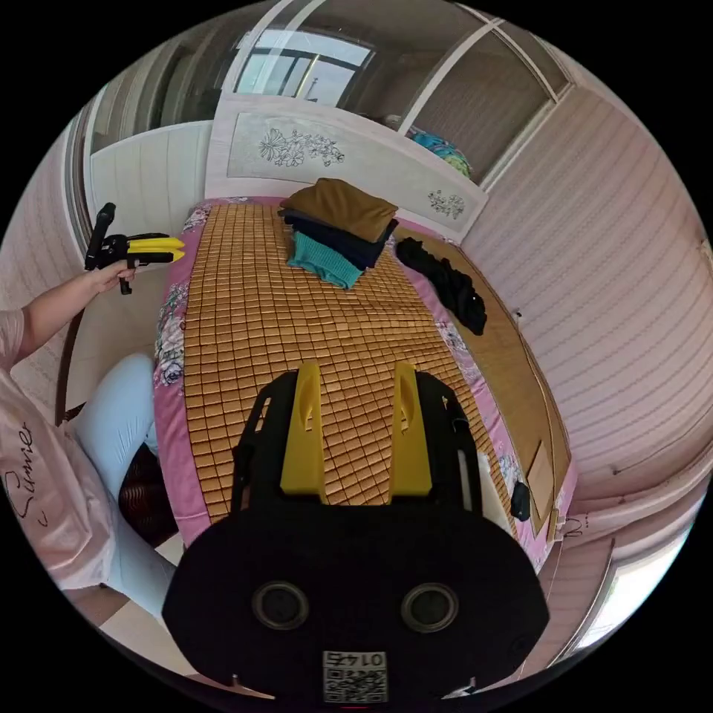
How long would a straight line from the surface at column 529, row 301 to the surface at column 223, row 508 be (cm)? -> 182.6 centimetres
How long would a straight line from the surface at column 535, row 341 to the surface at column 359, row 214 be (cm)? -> 145.1 centimetres
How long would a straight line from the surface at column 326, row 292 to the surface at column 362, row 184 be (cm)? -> 73.3 centimetres
